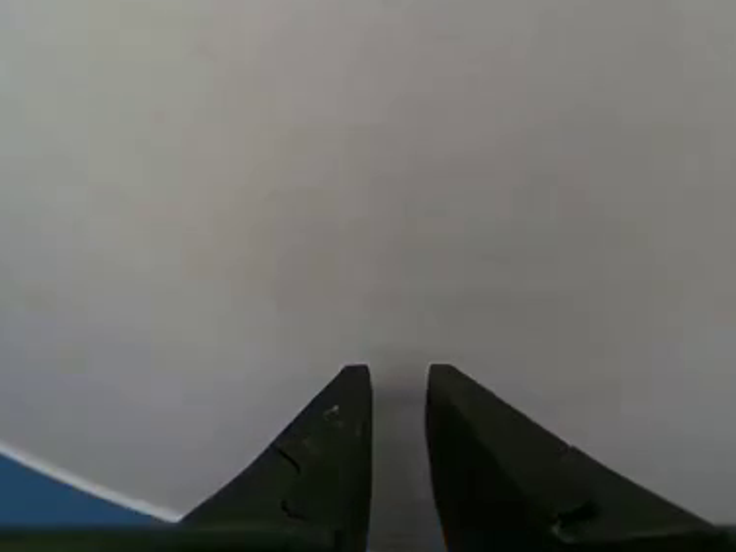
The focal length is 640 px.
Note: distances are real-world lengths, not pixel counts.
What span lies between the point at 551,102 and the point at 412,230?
3.3 centimetres

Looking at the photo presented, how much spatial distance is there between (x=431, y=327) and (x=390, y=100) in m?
0.04

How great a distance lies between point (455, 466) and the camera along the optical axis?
90mm

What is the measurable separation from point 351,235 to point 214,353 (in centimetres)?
3.8

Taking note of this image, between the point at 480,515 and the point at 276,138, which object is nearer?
the point at 480,515

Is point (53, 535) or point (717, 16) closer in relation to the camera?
point (53, 535)

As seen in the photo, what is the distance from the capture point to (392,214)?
0.400 feet

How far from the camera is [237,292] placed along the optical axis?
12.7 cm

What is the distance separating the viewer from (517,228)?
0.12 metres

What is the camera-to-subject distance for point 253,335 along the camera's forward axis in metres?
0.13

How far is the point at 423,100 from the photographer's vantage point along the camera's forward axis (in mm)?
115

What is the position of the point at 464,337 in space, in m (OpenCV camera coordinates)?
(0.019, 0.013, 0.129)

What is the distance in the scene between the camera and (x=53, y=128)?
11.9 centimetres

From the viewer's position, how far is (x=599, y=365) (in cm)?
12.9

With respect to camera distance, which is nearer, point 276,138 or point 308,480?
point 308,480

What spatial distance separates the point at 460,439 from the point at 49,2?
0.338 ft

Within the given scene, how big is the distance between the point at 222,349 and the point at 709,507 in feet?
0.35

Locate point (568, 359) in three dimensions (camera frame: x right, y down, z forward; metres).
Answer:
(0.040, 0.017, 0.129)

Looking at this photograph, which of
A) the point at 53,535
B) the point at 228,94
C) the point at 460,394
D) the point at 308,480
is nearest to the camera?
the point at 53,535

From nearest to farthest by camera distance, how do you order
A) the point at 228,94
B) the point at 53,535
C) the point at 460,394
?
the point at 53,535 < the point at 460,394 < the point at 228,94

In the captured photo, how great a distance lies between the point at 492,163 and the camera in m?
0.12

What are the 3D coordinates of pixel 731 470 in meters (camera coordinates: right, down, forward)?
(0.074, 0.040, 0.130)
